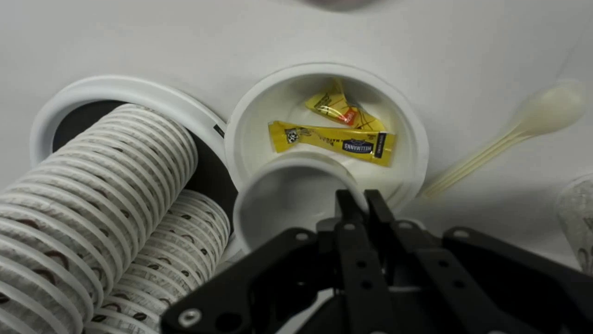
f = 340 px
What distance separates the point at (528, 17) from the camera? 22.7 cm
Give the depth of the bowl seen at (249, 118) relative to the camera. 25.6 cm
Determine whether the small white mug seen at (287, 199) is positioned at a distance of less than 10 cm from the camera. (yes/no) no
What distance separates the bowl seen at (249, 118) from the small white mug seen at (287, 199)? 8.2 cm
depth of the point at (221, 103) 30.1 cm
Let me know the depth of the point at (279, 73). 22.0 cm
